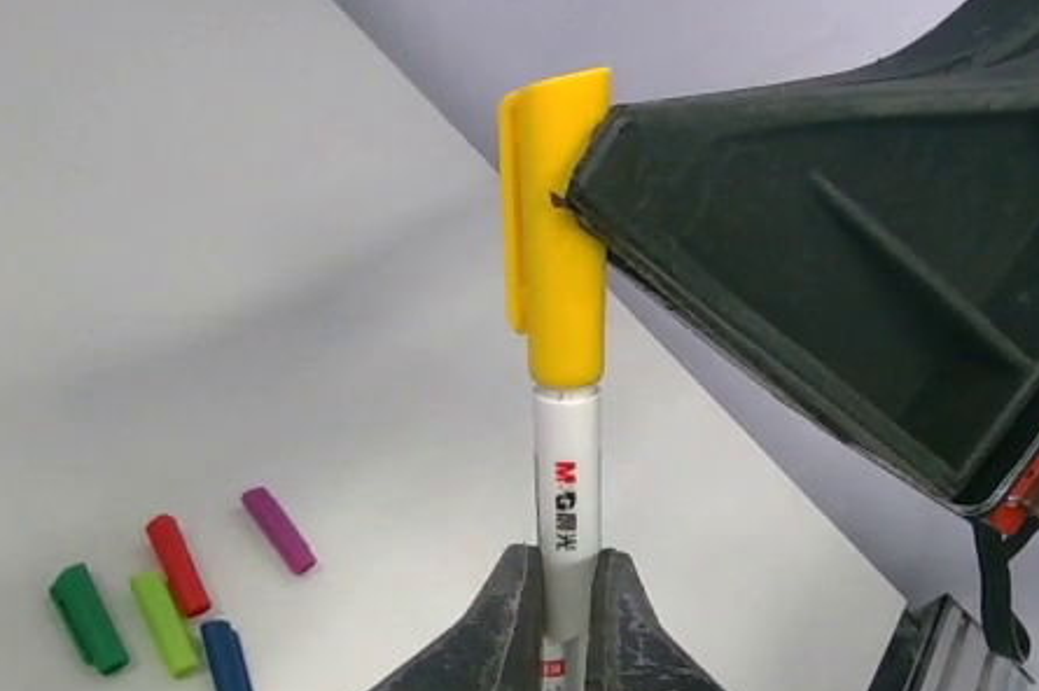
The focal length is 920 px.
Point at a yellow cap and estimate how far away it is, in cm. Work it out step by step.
Pixel: (547, 120)
Edge pixels: (554, 78), (554, 386)
Apparent span = 386 - 78 = 308 px
Actual span ≈ 4.0 cm
Distance from the camera = focal length · actual span / apparent span = 920 · 4.0 / 308 = 11.9 cm
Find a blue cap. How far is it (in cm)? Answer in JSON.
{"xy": [220, 640], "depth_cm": 34.9}
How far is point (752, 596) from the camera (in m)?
0.561
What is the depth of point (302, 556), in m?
0.391
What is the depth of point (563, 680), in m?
0.148
